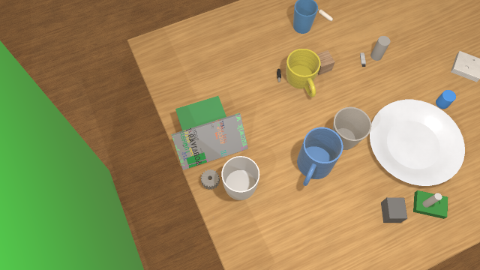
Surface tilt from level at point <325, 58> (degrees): 0
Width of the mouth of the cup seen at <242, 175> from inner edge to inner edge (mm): 71
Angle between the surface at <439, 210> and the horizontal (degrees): 1
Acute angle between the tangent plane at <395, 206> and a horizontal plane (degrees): 0
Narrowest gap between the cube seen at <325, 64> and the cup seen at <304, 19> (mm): 84
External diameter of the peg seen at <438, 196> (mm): 14
